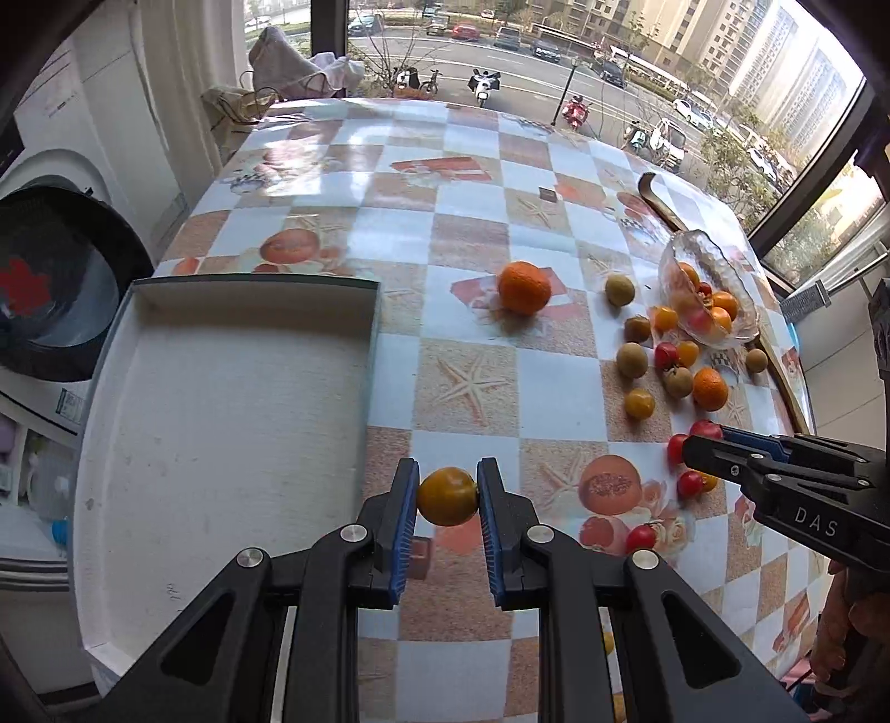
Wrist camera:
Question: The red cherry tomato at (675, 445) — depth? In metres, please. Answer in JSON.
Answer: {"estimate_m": 0.210}

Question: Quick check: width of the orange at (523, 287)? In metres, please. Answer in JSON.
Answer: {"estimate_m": 0.038}

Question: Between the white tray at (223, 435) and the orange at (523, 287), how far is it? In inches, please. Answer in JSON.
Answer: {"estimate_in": 8.6}

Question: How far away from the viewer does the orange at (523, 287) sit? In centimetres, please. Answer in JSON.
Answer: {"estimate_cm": 22.3}

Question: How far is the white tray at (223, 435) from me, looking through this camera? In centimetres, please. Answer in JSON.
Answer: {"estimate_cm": 17.9}

